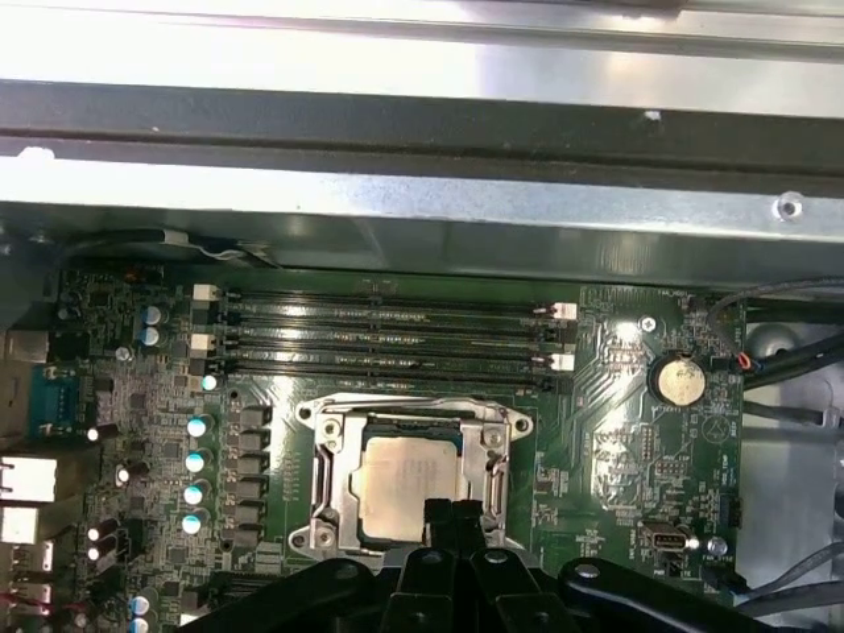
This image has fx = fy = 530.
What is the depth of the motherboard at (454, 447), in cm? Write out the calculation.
Real size ~ 29.8 cm
Opposite edges: (27, 447), (739, 447)
Apparent size = 739 - 27 = 712 px
Depth = focal length * real size / apparent size = 530 * 29.8 / 712 = 22.2 cm
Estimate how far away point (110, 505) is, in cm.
22.8
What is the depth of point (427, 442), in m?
0.219
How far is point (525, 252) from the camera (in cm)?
17.0
